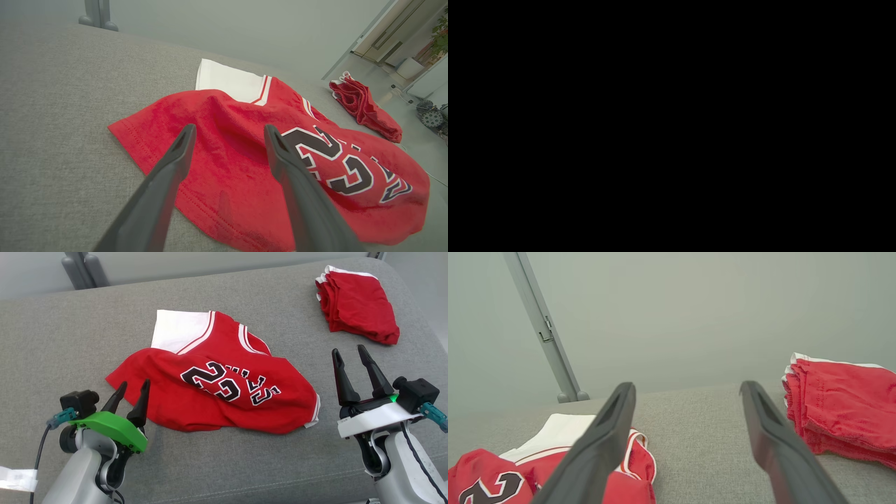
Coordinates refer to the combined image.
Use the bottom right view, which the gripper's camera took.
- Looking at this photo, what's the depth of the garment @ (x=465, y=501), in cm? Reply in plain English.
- Relative to the camera, the garment @ (x=465, y=501) sits at a depth of 24.4 cm.
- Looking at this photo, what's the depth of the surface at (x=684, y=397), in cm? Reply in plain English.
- Relative to the camera, the surface at (x=684, y=397) sits at a depth of 44.7 cm.
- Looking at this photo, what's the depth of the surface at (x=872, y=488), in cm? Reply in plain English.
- Relative to the camera, the surface at (x=872, y=488) sits at a depth of 23.2 cm.
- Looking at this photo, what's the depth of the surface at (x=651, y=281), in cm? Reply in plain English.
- Relative to the camera, the surface at (x=651, y=281) sits at a depth of 67.4 cm.
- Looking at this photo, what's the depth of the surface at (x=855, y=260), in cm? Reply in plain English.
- Relative to the camera, the surface at (x=855, y=260) sits at a depth of 54.1 cm.
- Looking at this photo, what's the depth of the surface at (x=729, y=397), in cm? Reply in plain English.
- Relative to the camera, the surface at (x=729, y=397) sits at a depth of 41.4 cm.
